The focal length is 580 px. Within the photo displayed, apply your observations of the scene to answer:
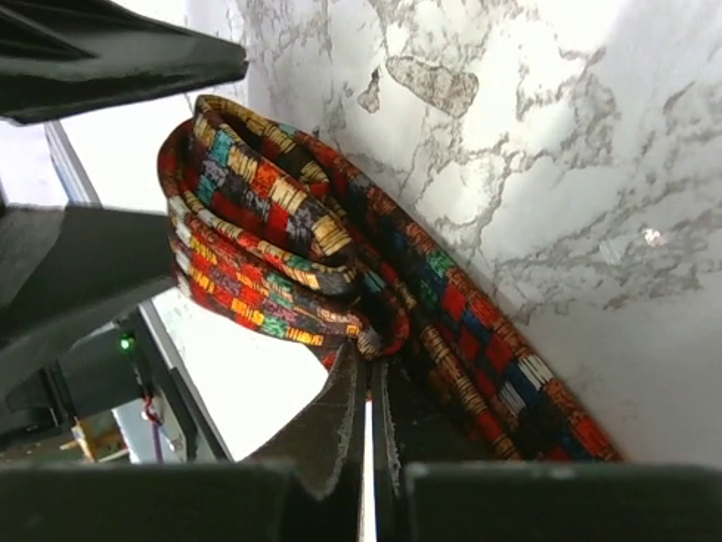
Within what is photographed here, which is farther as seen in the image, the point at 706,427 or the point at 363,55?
the point at 363,55

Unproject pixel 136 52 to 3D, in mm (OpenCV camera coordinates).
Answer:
(-52, -51, 135)

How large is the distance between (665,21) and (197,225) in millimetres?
103

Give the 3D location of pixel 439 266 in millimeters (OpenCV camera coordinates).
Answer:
(17, -1, 122)

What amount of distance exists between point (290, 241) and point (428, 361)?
41 millimetres

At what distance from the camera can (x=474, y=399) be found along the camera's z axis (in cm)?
11.9

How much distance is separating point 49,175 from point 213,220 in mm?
644

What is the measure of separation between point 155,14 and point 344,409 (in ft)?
0.662

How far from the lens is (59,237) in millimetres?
183

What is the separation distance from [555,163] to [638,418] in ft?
0.147

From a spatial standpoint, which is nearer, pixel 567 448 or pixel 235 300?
pixel 567 448

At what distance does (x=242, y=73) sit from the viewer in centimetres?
14.8

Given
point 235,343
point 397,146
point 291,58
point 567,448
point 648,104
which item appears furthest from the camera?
point 235,343

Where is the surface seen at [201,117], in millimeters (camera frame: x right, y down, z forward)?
(-38, -37, 141)

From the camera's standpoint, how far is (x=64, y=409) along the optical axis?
0.433 meters

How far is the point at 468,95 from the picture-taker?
4.16 inches

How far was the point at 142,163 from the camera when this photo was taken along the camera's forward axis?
12.73 inches

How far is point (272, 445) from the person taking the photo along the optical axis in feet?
0.278

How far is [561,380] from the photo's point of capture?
0.351ft

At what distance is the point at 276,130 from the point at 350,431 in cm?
8.0

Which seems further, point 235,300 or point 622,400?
point 235,300

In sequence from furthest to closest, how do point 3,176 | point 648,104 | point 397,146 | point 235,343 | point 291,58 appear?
point 3,176 > point 235,343 > point 291,58 > point 397,146 > point 648,104

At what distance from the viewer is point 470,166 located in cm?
11.1
